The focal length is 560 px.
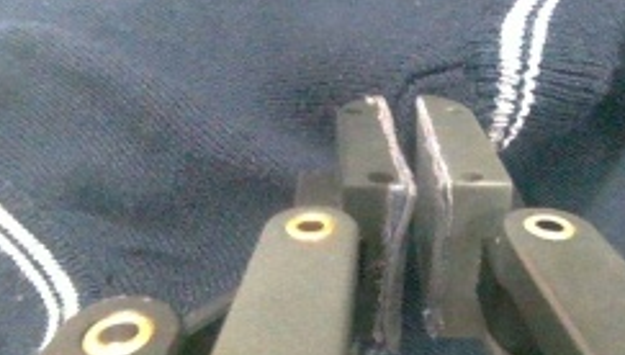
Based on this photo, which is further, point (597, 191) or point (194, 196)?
point (597, 191)

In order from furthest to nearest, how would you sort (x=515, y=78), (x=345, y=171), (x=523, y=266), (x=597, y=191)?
(x=597, y=191)
(x=515, y=78)
(x=345, y=171)
(x=523, y=266)

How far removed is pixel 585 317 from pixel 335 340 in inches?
1.13

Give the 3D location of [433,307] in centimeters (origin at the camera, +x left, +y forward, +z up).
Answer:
(-2.1, 9.5, -2.3)

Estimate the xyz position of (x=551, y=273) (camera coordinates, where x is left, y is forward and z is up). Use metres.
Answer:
(-0.031, 0.069, -0.012)

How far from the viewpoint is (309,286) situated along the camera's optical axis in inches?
2.74

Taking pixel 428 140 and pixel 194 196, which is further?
pixel 194 196

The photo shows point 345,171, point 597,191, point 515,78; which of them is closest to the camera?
point 345,171

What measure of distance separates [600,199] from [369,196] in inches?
4.02

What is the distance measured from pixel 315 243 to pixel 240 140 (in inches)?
2.60

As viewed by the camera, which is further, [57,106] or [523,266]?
[57,106]

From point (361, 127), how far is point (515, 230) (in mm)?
41

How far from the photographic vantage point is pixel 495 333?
8.3 centimetres

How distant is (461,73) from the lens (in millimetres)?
137

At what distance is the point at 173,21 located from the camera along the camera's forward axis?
0.160m

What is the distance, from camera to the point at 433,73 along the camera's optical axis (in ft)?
0.456

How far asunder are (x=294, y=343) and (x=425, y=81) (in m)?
0.094

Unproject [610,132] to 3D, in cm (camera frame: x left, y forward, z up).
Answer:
(-9.3, 16.6, 1.4)

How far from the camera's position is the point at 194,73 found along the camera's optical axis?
0.493ft

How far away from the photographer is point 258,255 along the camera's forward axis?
0.249 feet

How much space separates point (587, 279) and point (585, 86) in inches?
3.06

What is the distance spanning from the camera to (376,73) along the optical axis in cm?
14.3

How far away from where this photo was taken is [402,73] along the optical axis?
0.460 ft
